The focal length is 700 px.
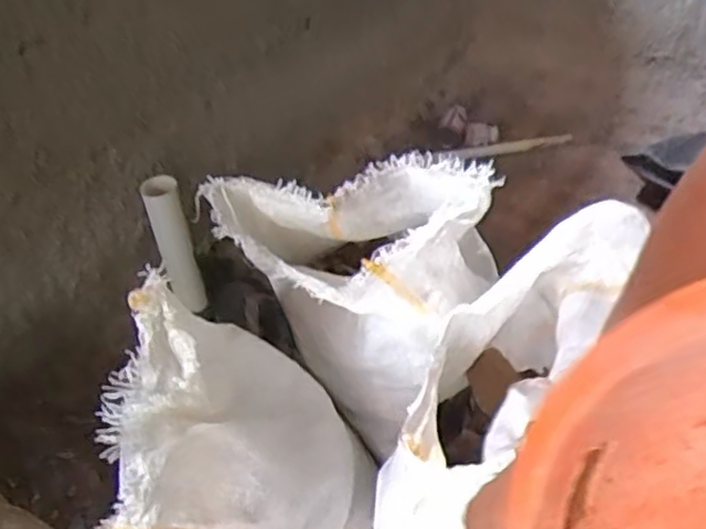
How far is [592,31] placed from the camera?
5.520ft

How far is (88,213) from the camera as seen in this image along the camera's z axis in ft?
3.645

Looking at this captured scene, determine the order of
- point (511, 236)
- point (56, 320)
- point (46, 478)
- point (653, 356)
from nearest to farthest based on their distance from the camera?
point (653, 356) < point (46, 478) < point (56, 320) < point (511, 236)

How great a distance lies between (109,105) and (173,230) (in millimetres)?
221

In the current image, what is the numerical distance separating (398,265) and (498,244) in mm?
786

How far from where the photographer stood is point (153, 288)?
0.652m

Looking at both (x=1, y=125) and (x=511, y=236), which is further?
(x=511, y=236)

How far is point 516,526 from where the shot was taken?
1.343ft

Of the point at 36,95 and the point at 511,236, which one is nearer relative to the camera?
the point at 36,95

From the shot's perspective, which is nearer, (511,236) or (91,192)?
(91,192)

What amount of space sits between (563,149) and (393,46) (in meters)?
0.470

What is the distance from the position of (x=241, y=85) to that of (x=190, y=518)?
82.6 centimetres

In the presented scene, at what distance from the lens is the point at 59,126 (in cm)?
103.5

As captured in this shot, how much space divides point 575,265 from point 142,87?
0.737m

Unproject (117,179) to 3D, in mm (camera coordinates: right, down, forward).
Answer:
(-383, -139, 1135)

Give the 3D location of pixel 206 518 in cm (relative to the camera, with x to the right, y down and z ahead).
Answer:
(-13.7, 23.8, 65.3)

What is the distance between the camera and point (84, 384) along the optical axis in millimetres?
1161

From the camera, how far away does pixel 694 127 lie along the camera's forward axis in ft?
5.324

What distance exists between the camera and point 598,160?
1657 mm

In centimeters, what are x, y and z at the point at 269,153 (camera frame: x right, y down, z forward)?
(-17.4, -23.2, 146.1)

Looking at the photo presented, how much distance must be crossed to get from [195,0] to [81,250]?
46.0cm

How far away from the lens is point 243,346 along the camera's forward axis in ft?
2.518

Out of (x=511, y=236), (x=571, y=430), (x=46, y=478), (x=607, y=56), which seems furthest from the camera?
(x=607, y=56)
